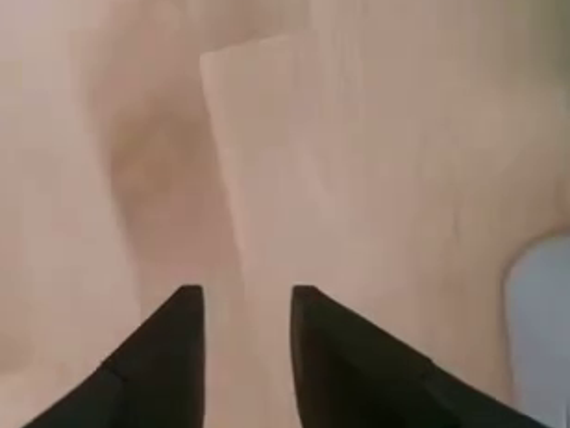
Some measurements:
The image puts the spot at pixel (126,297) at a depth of 262 mm.
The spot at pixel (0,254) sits 250 mm from the camera.
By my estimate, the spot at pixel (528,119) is 251 mm from the camera.
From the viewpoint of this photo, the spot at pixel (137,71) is 232 mm away.
